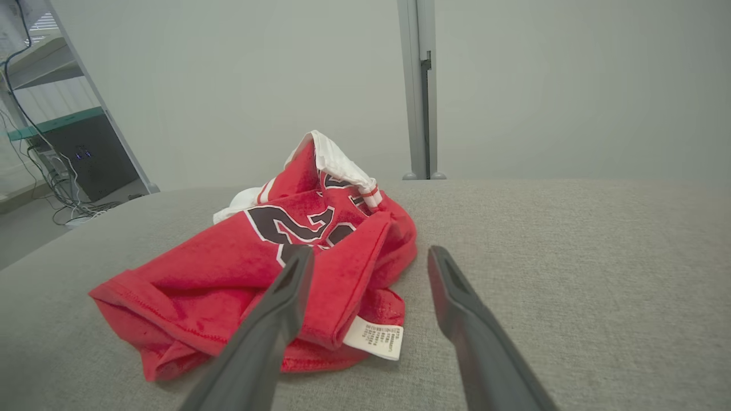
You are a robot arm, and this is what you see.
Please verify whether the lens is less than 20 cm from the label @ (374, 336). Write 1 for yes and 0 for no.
1
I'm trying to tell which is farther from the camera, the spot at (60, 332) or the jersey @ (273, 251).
Looks like the spot at (60, 332).
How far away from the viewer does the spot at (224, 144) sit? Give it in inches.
I'd say 33.5 in.
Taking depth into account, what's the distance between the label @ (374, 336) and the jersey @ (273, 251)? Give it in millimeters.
My estimate is 88 mm.
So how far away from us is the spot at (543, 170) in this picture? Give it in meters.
It's about 0.629 m away.
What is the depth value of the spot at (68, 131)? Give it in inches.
Somewhere near 68.8 in.
